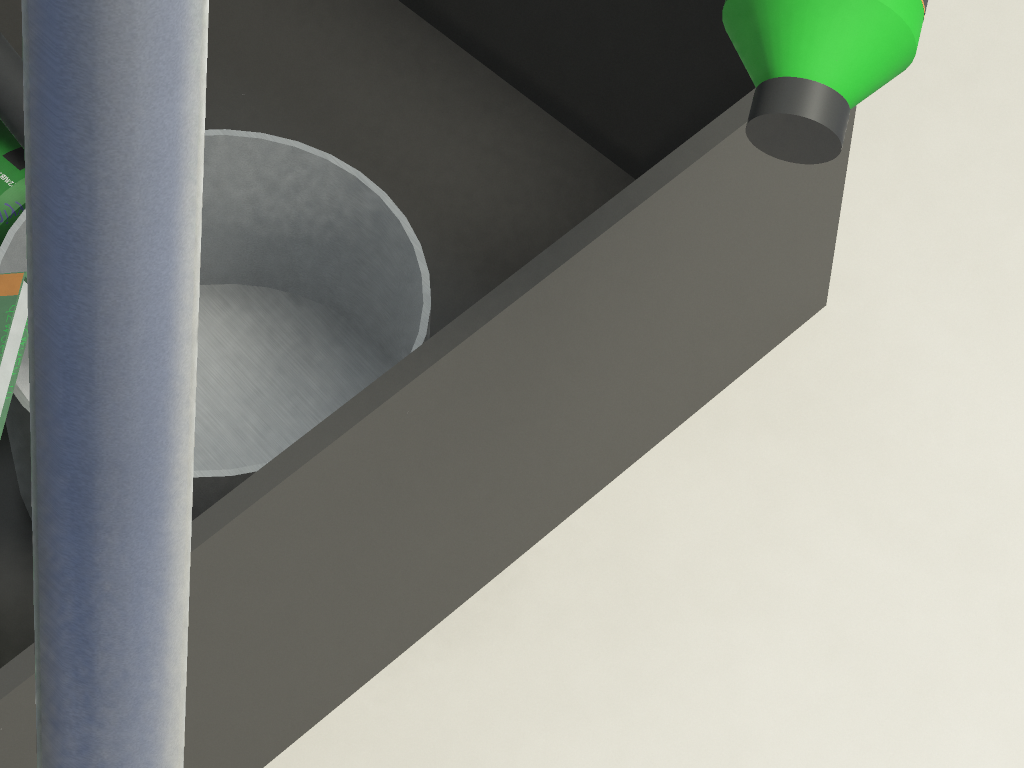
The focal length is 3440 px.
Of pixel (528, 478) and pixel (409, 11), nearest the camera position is pixel (528, 478).
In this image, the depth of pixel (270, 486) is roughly 118 centimeters.
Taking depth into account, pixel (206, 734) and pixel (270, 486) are 12 centimeters apart.
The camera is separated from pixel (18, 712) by 114 centimeters.
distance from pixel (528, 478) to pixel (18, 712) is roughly 26 centimeters
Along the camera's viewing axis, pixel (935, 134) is 151 centimeters out.
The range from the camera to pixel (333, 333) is 142 centimeters.
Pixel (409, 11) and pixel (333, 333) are 19 centimeters apart.
